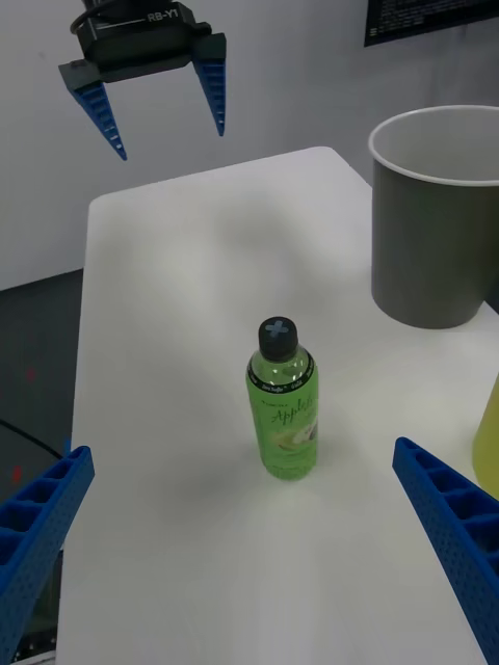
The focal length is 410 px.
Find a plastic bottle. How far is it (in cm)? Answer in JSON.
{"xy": [283, 387], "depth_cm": 33.1}
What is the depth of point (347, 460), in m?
0.454
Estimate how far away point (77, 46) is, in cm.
141.5
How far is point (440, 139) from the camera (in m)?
0.548
